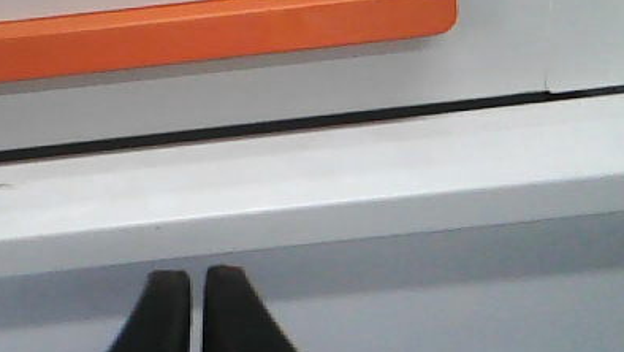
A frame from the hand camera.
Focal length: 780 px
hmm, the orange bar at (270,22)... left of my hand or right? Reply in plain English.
Right, judging by the image.

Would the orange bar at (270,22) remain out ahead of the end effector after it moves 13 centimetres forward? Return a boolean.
True

